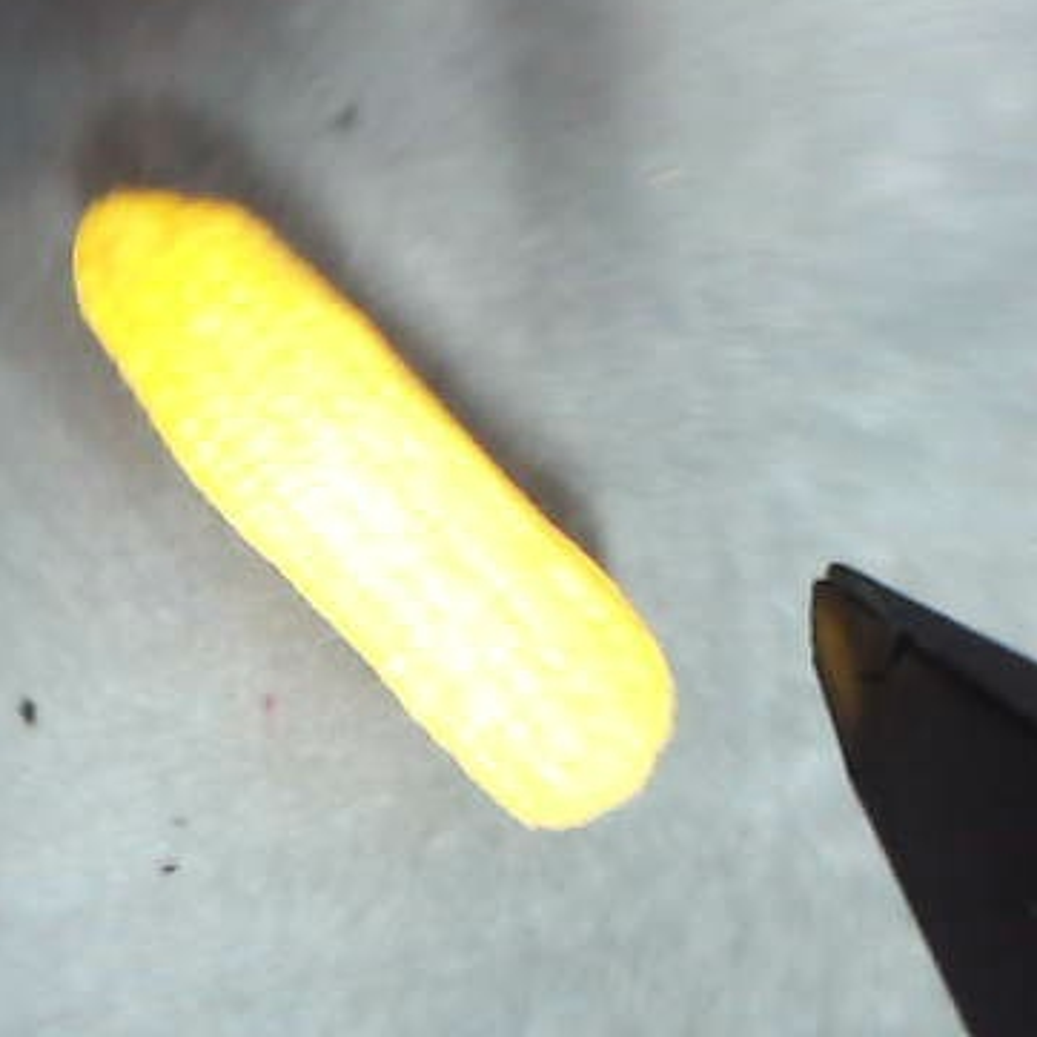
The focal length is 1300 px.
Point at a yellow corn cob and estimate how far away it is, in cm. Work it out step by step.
Location: (508, 643)
Endpoints: (95, 205), (640, 785)
Size in the image = √((640 − 95)² + (785 − 205)²) = 796 px
Real size ≈ 13.3 cm
Depth = focal length × real size / size in the image = 1300 × 13.3 / 796 = 21.7 cm
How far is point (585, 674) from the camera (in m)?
0.212
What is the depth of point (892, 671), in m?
0.115
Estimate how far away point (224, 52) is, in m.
0.243
